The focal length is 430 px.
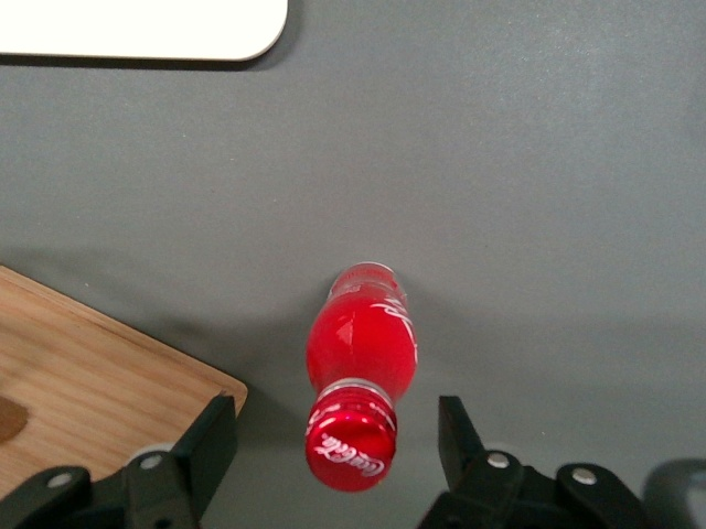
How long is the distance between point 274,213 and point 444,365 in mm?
168

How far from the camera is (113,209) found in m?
0.304

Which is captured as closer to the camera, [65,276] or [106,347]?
[106,347]

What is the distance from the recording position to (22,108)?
292 millimetres

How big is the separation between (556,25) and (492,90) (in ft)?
0.186

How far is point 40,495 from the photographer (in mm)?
93

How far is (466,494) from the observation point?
0.087m

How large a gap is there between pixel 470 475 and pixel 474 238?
22.4 cm

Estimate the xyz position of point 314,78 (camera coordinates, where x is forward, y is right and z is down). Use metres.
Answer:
(0.284, -0.029, -0.125)

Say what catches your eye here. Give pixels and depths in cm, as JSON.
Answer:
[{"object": "wooden two-drawer cabinet", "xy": [89, 365], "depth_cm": 25.4}, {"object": "coke bottle", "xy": [361, 357], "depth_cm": 16.8}, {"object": "tray", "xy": [237, 27], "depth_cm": 27.5}]

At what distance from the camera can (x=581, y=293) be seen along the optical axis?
30.6 cm

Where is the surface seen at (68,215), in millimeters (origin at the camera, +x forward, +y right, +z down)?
(305, -210, -36)

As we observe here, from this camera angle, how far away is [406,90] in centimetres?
28.4

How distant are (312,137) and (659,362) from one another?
30.3 cm

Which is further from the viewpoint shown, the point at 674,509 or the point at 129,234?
the point at 674,509

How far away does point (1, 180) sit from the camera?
11.87 inches

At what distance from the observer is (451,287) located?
1.010ft

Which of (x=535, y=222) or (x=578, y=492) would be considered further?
(x=535, y=222)
